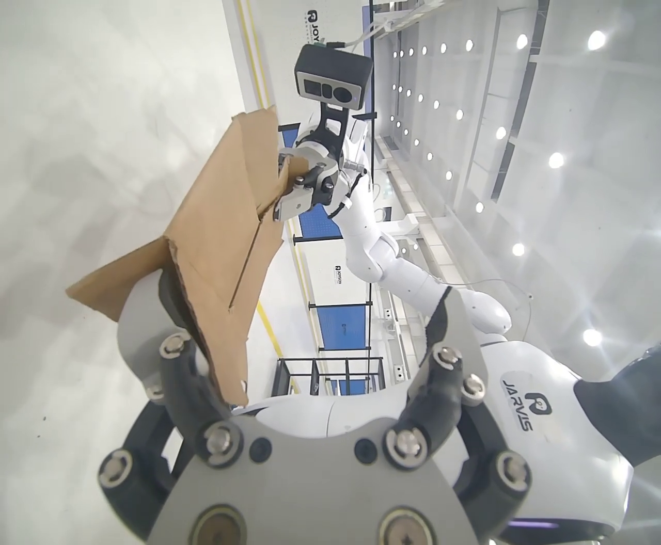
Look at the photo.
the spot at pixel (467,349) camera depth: 8.7 cm.
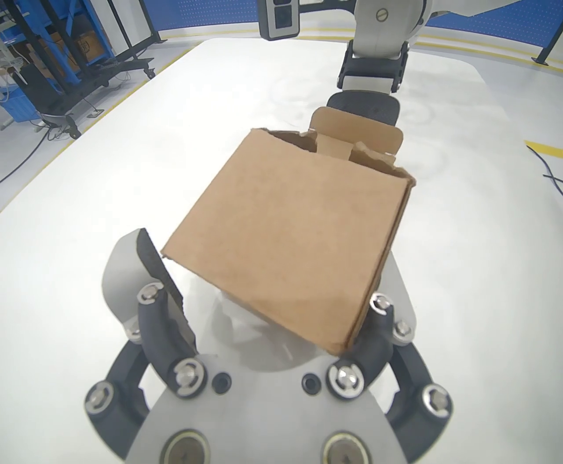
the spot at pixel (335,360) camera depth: 6.1 cm.
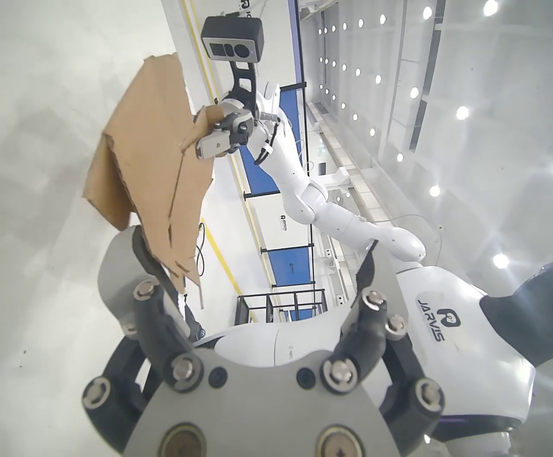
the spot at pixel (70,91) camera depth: 21.4 cm.
